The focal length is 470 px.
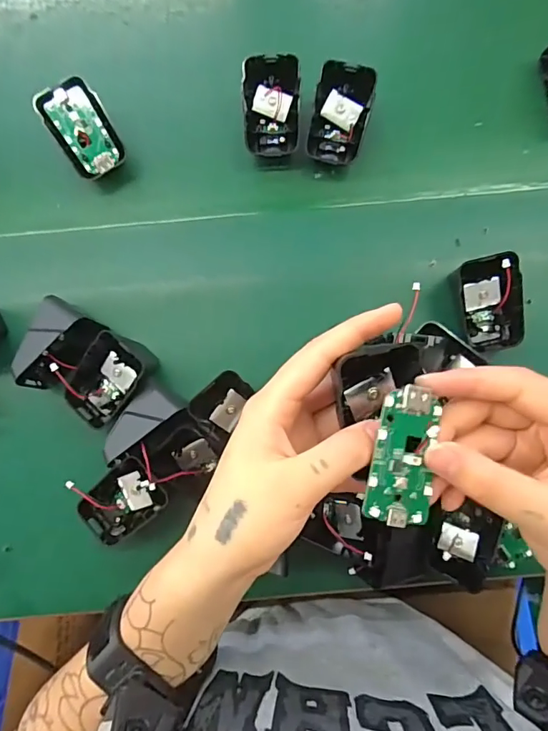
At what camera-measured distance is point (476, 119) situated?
387 mm

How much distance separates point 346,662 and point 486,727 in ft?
0.293

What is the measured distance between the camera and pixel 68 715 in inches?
10.73

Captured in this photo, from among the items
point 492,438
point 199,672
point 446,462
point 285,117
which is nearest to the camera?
point 446,462

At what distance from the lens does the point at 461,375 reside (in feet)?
0.708

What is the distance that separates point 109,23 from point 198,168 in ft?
0.481

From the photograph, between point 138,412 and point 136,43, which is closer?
point 138,412

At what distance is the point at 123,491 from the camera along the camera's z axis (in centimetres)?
35.2

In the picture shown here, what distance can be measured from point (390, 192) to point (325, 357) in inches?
8.71

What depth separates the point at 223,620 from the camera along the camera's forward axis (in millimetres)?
258

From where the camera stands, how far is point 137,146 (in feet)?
1.298

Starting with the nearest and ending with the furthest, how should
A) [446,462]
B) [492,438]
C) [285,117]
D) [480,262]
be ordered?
1. [446,462]
2. [492,438]
3. [480,262]
4. [285,117]

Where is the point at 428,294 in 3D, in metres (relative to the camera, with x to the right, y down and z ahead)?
(0.125, -0.058, 0.382)

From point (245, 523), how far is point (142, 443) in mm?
138

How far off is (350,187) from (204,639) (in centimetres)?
34.1

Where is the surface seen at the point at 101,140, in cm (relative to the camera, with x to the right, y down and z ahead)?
(-13.5, -17.7, 36.9)

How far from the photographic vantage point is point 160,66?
403 millimetres

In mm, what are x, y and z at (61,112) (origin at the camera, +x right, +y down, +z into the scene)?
(-163, -194, 360)

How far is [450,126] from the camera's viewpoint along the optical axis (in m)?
0.385

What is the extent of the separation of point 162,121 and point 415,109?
0.211m

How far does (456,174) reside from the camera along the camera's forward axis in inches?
15.20

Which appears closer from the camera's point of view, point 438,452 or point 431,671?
point 438,452

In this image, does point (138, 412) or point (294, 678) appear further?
point (138, 412)
